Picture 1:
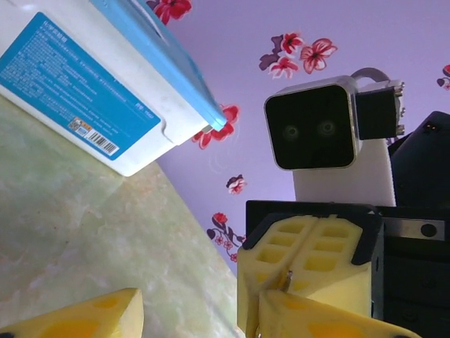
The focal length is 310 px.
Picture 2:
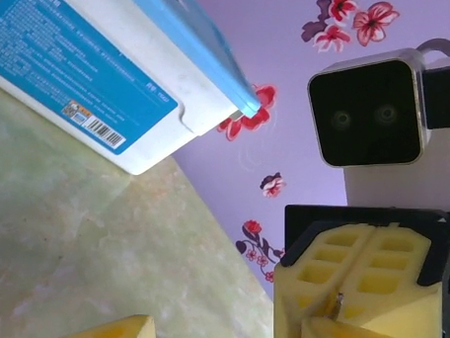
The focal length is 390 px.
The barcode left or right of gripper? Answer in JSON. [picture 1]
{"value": "left"}

